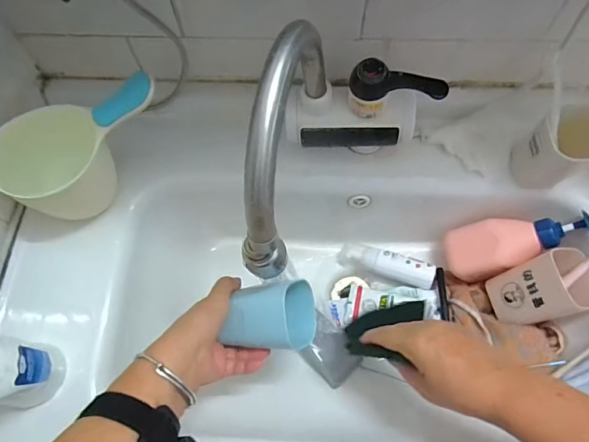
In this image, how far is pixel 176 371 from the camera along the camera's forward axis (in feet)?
1.097

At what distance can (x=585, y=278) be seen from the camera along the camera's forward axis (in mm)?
496

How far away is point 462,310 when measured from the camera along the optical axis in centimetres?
53.6

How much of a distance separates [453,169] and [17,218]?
52.4cm

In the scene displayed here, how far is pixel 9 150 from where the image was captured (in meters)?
0.415

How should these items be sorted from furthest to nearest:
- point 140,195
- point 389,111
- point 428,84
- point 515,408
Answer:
point 140,195
point 389,111
point 428,84
point 515,408

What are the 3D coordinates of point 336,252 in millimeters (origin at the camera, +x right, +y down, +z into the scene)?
(61, 47, 615)

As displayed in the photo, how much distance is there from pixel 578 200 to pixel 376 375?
0.331m

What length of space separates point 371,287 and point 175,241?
285 millimetres

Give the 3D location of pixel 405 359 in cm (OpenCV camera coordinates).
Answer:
(10.2, 12.6, 38.5)

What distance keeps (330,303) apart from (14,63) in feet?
1.623

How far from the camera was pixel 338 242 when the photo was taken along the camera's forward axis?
61.5cm

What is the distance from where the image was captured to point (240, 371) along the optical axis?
42.2cm

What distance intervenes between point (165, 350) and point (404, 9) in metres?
0.418

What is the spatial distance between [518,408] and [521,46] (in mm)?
385

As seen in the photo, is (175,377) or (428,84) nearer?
(175,377)

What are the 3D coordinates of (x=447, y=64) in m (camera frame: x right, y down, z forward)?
(0.178, -0.182, 0.491)

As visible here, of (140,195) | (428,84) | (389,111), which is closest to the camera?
(428,84)

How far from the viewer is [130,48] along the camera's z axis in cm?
50.3

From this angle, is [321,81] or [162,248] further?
[162,248]

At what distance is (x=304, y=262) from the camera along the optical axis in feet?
1.931

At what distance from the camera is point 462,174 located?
529 millimetres

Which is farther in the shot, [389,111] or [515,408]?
[389,111]
